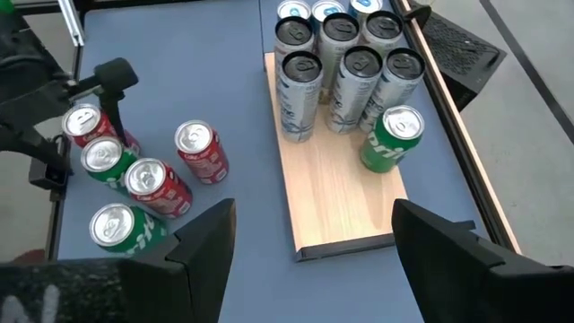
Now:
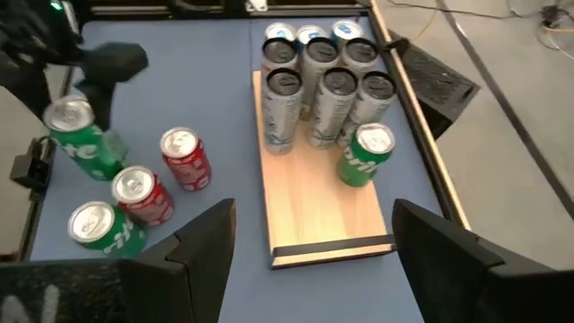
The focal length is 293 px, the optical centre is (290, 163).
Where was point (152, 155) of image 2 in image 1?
[167, 150]
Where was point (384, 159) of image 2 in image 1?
[413, 145]
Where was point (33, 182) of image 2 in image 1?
[51, 184]
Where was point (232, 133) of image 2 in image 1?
[247, 121]
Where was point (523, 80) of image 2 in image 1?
[552, 42]
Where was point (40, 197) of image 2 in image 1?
[61, 197]
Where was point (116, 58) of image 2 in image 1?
moved
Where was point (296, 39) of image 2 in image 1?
[311, 16]
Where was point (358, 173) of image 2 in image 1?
[383, 159]
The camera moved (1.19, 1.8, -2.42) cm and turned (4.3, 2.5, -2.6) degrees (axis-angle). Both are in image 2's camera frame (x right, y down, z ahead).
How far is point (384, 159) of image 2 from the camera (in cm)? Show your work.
Match in image 1: (413, 145)
Lens distortion: small
With the camera's turn undone = (413, 145) rotated by (-4.3, -2.5, 2.6) degrees = (398, 172)
Parallax in x = 398 − 384 = 14 px
Pixels from centre = 398 − 290 = 108 px
Depth = (focal length × move right − pixels from centre × move ahead) ÷ parallax = (293 × 1.19 − 108 × (-2.42)) ÷ 14 = (348.67 − (-261.36)) ÷ 14 = 610.03 ÷ 14 = 43.6 cm
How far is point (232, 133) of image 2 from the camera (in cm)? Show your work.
Match in image 1: (247, 121)
Lens distortion: small
With the camera's turn undone = (247, 121) rotated by (-4.3, -2.5, 2.6) degrees = (236, 141)
Parallax in y = 141 − 133 = 8 px, too small to triangulate
Depth ≈ 59.5 cm
